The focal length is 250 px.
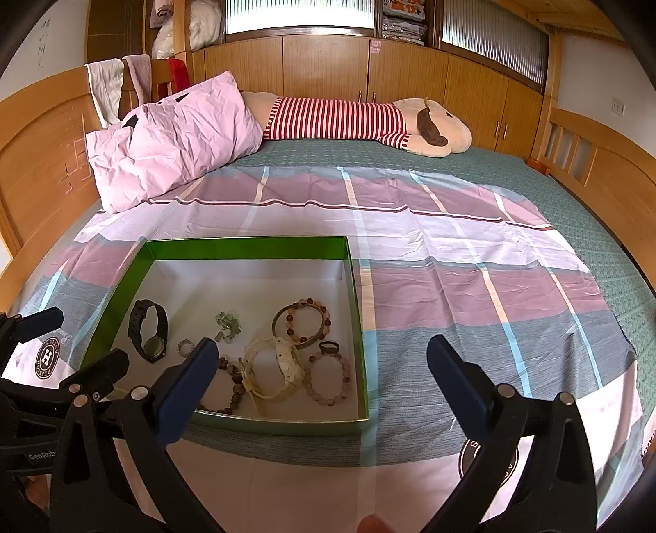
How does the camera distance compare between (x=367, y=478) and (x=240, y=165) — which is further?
(x=240, y=165)

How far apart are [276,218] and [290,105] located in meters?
0.639

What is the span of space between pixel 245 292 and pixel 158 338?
13.3cm

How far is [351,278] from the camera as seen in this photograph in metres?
0.252

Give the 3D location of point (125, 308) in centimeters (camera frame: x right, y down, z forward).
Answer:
(-24.5, 5.1, 23.8)

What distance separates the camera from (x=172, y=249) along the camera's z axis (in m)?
0.296

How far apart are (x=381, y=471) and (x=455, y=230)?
42.8 cm

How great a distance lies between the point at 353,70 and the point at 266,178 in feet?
2.523

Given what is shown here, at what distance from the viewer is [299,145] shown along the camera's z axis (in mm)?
813

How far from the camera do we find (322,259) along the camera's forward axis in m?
0.313

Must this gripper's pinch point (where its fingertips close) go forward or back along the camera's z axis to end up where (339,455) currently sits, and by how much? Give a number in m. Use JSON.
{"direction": "forward", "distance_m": 0.053}

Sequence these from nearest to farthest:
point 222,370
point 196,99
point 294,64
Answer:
point 222,370
point 196,99
point 294,64

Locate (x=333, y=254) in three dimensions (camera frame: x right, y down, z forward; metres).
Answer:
(0.011, -0.016, 0.308)

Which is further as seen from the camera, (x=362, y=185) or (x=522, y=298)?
(x=362, y=185)

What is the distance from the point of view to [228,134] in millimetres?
626

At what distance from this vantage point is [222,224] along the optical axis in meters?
0.444

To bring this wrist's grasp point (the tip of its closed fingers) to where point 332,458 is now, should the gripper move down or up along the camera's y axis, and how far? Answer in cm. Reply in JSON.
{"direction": "down", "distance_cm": 13.6}

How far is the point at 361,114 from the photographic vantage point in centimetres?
82.4

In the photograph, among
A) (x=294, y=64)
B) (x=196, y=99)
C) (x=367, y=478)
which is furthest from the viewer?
(x=294, y=64)

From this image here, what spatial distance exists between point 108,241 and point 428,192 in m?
0.759

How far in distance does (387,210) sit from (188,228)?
390 millimetres

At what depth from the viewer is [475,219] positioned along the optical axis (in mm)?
478

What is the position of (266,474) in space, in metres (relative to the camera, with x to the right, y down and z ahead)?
(-0.051, 0.185, 0.165)

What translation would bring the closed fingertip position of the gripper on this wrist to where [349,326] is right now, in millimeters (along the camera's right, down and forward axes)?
(26, 26, 132)

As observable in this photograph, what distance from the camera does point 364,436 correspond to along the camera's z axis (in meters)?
0.195

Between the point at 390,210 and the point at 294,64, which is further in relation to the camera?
the point at 294,64

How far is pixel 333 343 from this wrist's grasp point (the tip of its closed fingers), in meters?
0.147
